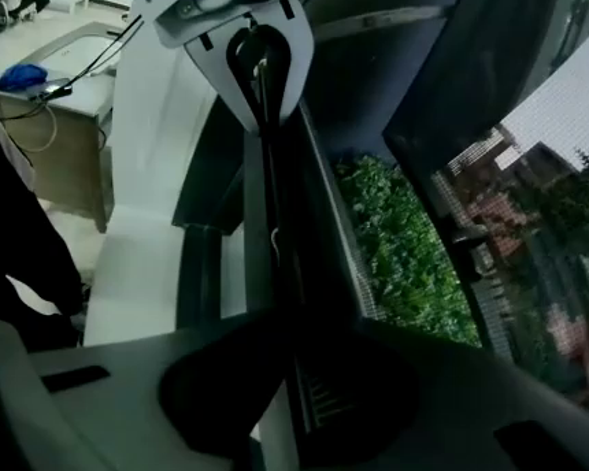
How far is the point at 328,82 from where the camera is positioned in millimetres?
356

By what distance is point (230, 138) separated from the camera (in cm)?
47.3

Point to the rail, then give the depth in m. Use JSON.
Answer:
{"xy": [276, 217], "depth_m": 0.148}

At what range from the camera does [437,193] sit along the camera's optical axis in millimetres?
347

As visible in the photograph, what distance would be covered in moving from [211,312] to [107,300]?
356 mm

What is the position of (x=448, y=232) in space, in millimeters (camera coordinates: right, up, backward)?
(268, -1, -317)

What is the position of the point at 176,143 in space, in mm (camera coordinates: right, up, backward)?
(-325, 245, -482)

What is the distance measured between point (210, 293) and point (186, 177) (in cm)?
41.1

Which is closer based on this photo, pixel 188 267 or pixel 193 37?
pixel 193 37

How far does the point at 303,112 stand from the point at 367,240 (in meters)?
0.367

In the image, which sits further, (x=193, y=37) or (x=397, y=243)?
(x=397, y=243)

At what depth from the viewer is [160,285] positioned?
2.121 feet

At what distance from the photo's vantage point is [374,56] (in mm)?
298

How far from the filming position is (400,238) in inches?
21.42

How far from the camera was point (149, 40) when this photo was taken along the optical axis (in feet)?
0.794

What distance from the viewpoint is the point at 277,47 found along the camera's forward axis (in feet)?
0.418

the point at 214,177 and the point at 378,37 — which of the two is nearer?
the point at 378,37

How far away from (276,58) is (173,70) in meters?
0.349
